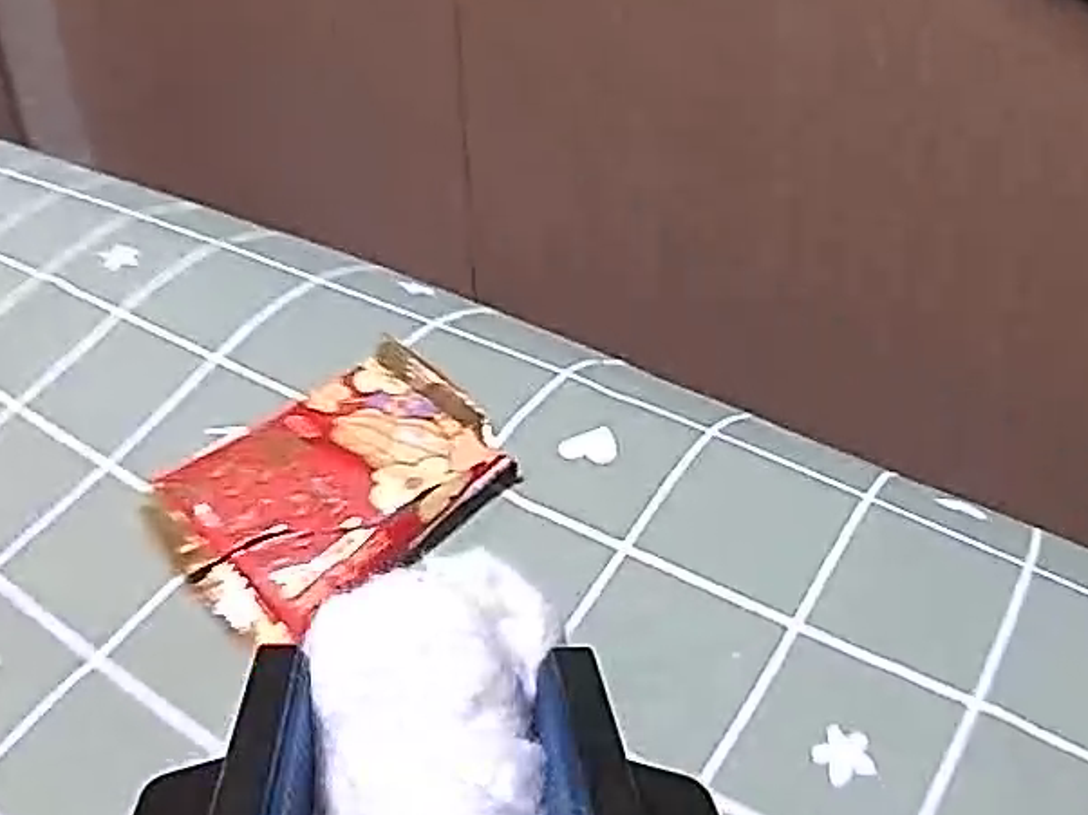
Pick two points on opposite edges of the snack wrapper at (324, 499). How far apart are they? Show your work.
Actual size ≈ 8.9 cm
Opposite edges: (192, 579), (477, 408)
Apparent size = √((477 − 192)² + (579 − 408)²) = 332 px
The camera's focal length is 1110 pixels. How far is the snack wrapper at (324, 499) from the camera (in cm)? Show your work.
Depth = focal length × actual size ÷ apparent size = 1110 × 8.9 ÷ 332 = 29.8 cm
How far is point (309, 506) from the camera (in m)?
0.283
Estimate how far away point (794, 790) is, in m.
0.219
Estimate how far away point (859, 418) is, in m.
0.503
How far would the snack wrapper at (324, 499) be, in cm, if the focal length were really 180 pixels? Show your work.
Depth = focal length × actual size ÷ apparent size = 180 × 8.9 ÷ 332 = 4.8 cm
